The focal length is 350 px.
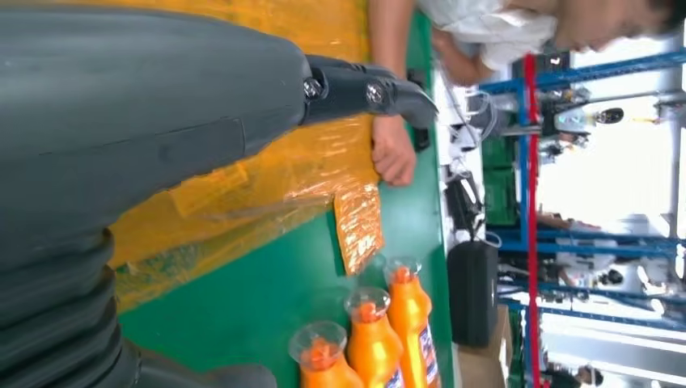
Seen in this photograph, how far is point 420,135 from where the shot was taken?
0.706 meters

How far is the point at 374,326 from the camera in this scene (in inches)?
17.74

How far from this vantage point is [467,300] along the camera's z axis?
0.804 metres

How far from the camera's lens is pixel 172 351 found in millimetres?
282

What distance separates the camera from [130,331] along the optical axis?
255mm

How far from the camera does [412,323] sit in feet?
1.752

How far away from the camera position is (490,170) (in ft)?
6.064

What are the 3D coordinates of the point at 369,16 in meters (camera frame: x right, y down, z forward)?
(0.042, -0.289, 0.557)

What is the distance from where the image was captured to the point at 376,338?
0.450m

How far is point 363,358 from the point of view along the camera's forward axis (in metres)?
0.447
